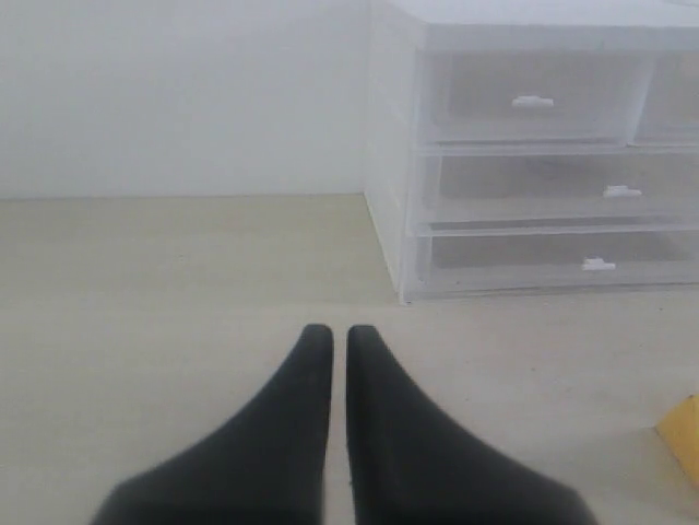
**Check which of the point at (134,364) and the point at (355,362) is farther from the camera.**
The point at (134,364) is further.

**Check which of the point at (18,236) and the point at (536,35) is farther from the camera.**
The point at (18,236) is further.

**Check which of the point at (501,197) and the point at (463,34) is farther from the camera.**
The point at (501,197) is further.

**Tell me the distance from the viewpoint to the point at (665,27).**
Depth: 39.4 cm.

**The point at (355,362) and the point at (665,27): distance?**
Around 41.4 cm.

**Distance between the point at (501,197) and the point at (18,236) please**
Estimated: 49.9 cm.

**Q: distance between the point at (134,364) and the point at (463,34)?**
Roughly 33.8 cm.

